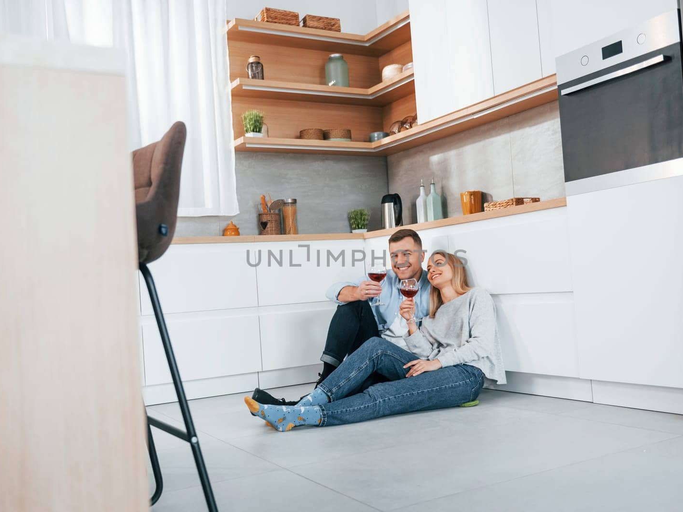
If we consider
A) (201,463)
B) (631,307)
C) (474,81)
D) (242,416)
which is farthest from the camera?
(474,81)

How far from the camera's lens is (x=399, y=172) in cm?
476

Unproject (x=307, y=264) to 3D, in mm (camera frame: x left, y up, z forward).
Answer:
(202, -48, 3907)

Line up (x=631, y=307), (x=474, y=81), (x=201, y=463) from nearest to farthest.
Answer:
(x=201, y=463) → (x=631, y=307) → (x=474, y=81)

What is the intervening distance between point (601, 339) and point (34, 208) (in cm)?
234

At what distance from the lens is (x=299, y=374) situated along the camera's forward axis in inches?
152

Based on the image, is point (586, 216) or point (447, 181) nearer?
point (586, 216)

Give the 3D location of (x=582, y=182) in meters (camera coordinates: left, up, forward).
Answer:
(-0.98, 0.30, 2.64)

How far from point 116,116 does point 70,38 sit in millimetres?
3438

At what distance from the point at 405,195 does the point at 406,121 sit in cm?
59

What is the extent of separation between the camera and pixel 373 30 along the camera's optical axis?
472 cm

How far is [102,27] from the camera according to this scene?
3.85 meters

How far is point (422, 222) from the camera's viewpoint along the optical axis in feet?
12.2

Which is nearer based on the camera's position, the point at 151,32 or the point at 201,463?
the point at 201,463

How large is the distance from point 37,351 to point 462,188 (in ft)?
11.9

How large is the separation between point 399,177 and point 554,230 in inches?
81.8

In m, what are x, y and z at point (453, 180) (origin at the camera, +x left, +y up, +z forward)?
(-0.72, 0.49, 4.19)

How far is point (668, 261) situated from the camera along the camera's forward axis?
90.5 inches

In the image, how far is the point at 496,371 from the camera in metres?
2.86

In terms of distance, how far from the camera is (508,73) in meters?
3.29

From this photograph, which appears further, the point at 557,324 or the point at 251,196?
the point at 251,196

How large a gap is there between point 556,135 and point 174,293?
219 centimetres

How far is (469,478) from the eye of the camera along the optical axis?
1.77 meters
